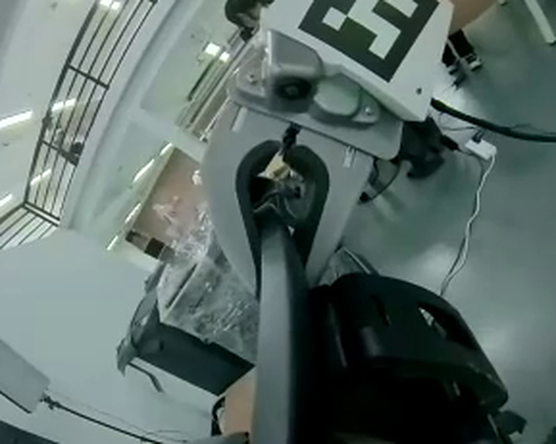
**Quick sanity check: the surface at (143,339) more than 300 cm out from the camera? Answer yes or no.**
no

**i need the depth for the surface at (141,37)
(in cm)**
around 355.9 cm

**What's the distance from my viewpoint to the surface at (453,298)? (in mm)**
around 1199 mm

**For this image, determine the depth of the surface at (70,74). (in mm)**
around 3832 mm

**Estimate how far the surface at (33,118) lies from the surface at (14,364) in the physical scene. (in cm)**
around 738.1 cm

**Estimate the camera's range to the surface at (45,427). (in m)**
around 1.075 m

